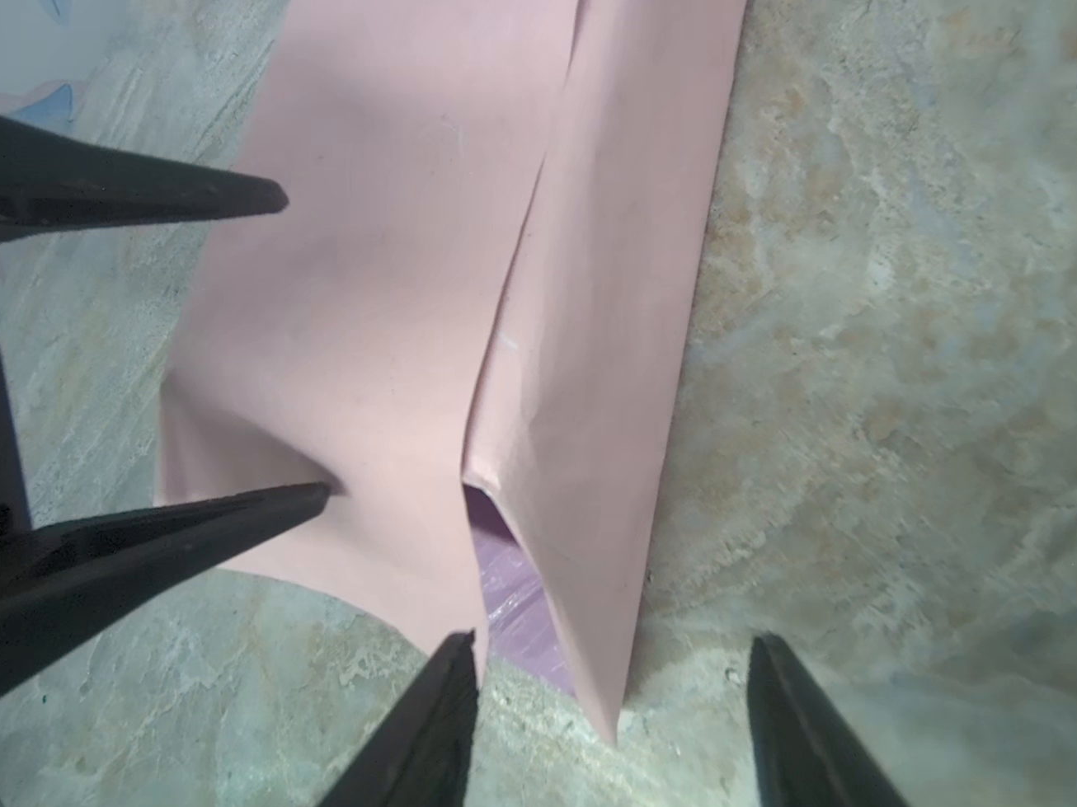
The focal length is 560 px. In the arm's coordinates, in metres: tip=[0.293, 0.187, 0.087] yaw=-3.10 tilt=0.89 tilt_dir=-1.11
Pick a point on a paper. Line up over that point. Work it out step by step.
Paper: at (497, 83)
Going straight down, the gripper lands at: (724, 617)
Error right in the picture ≈ -0.026 m
Error up in the picture ≈ 0.119 m
Picture right, in the arm's axes = (cos(yaw), sin(yaw)) = (cos(-3.10), sin(-3.10)) = (-0.999, -0.042)
Picture up, in the arm's axes = (-sin(yaw), cos(yaw)) = (0.042, -0.999)
Move = error right · picture right + error up · picture up = -0.026 · (-0.999, -0.042) + 0.119 · (0.042, -0.999) = (0.031, -0.118) m
New position = tip + move = (0.293, 0.187) + (0.031, -0.118) = (0.324, 0.069) m
Distance to move = √(0.031² + (-0.118)²) = 0.122 m
Already lined up (within 0.02 m)? 0.122 ≥ 0.02, so no
